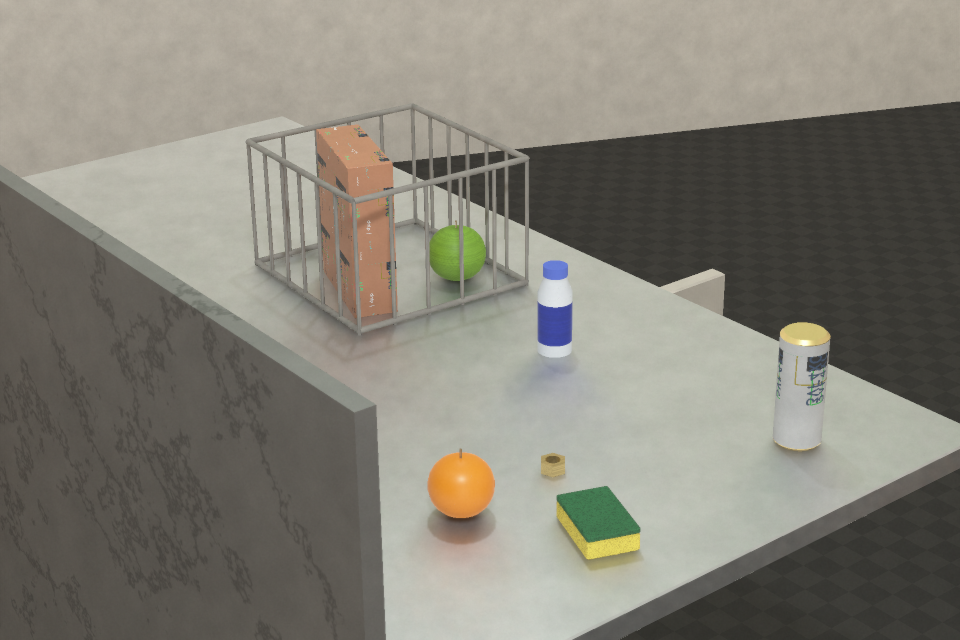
1. Can you tell how far the sponge at (598,522) is from the camera?
About 1.65 m
2. Hey, which is nearer the camera, the can at (801,386) or the box at (357,178)?
The can
3. I want to know how far the bottle at (555,311) is from the camera.
About 2.02 m
4. Camera-to-spot at pixel (135,89) range?
About 4.85 m
5. Please report the distance between the lens and the spot at pixel (350,303).
About 2.16 m
6. Of the two, the spot at pixel (381,219) and the spot at pixel (629,536), which one is farther back?
The spot at pixel (381,219)
7. Which is at a greater distance from the camera, the spot at pixel (343,476) or the spot at pixel (341,211)?
The spot at pixel (341,211)
